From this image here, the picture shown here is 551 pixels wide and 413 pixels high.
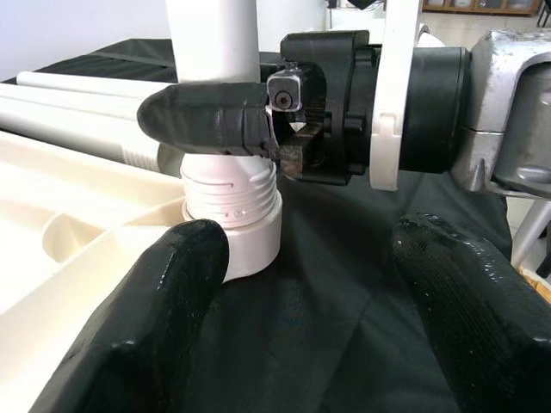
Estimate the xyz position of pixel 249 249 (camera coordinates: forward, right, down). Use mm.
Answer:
(192, -15, 24)

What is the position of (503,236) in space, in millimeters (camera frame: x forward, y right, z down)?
(230, 150, 20)

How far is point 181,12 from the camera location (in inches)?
5.07

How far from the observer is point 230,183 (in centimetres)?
16.2

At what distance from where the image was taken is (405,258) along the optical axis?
9.1 centimetres

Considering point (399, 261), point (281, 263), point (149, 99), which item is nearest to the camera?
point (399, 261)

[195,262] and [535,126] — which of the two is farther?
[535,126]

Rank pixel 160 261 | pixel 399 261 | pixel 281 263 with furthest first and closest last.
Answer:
pixel 281 263 > pixel 399 261 > pixel 160 261

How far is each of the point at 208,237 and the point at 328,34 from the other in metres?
0.082

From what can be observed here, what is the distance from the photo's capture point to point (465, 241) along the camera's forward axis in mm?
72

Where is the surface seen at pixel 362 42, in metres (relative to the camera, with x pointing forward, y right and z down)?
(0.123, 0.030, -0.058)

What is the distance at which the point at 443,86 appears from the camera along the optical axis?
0.112 m

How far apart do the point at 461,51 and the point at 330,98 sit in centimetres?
4.6

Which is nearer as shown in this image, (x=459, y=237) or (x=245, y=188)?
(x=459, y=237)

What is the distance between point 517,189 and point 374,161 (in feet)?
0.155

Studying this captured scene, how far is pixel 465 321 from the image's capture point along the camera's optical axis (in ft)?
0.214

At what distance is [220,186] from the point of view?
16.3 cm

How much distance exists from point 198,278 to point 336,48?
0.291 feet

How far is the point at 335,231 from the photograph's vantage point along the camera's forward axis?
233mm

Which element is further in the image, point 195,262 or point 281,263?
point 281,263

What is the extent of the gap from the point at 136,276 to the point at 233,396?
0.114m

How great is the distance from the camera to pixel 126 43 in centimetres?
69.6
